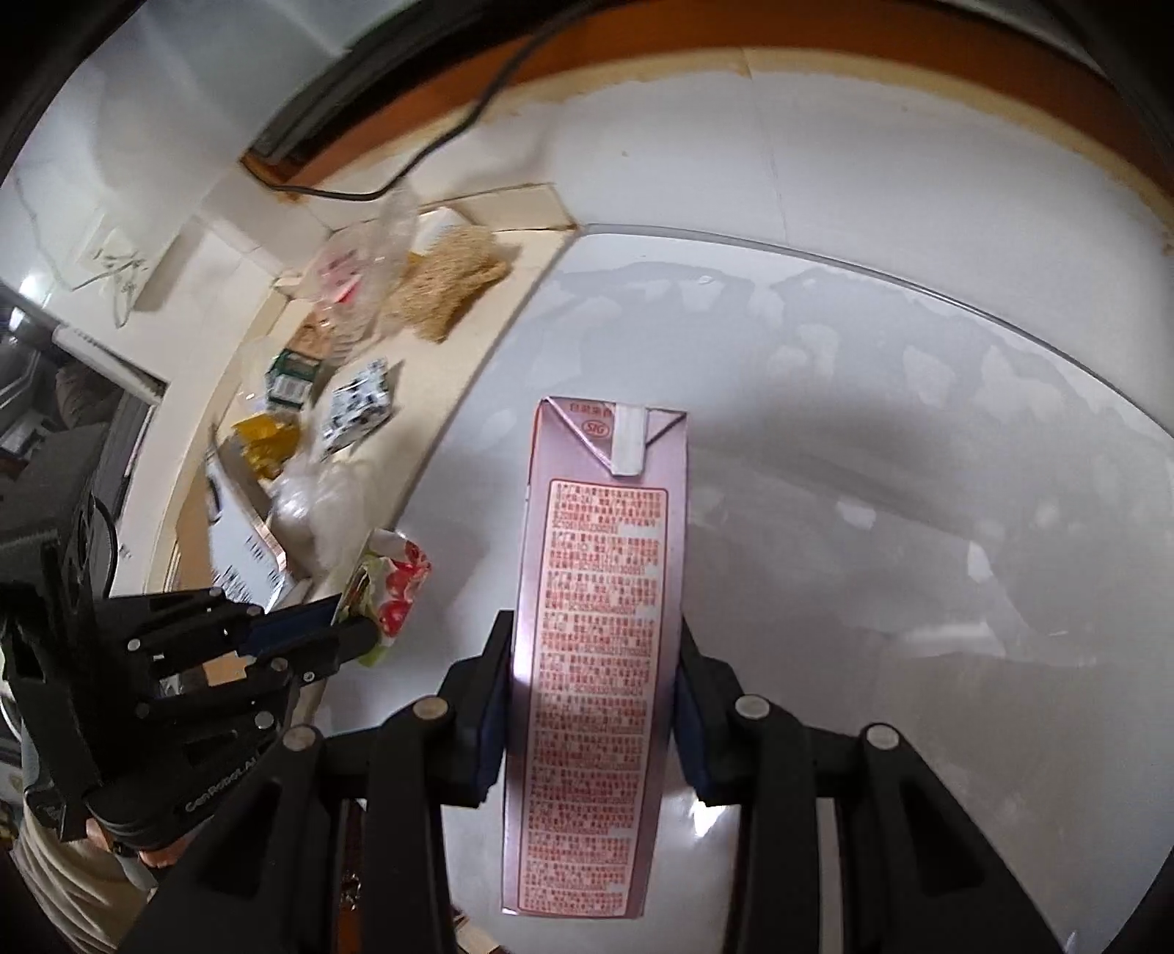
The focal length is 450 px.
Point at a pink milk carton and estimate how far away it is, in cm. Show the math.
Pixel: (596, 630)
Endpoints: (513, 653), (676, 667)
Size in pixels = √((676 − 513)² + (667 − 653)²) = 164 px
Actual size ≈ 3.5 cm
Distance = focal length × actual size ÷ size in pixels = 450 × 3.5 ÷ 164 = 9.6 cm
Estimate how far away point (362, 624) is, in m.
0.176
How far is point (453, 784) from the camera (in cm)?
6.2
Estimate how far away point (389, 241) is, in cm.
25.2
